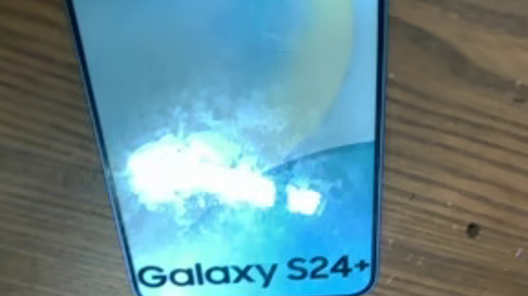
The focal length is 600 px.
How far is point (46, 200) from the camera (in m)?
0.177
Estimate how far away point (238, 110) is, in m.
0.153
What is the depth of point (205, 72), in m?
0.148
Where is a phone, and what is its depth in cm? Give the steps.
Position in the image: (227, 39)
Endpoints: (75, 45), (384, 45)
Span in the image = 384 - 75 = 309 px
Actual span ≈ 7.5 cm
Distance = focal length × actual span / span in the image = 600 × 7.5 / 309 = 14.6 cm
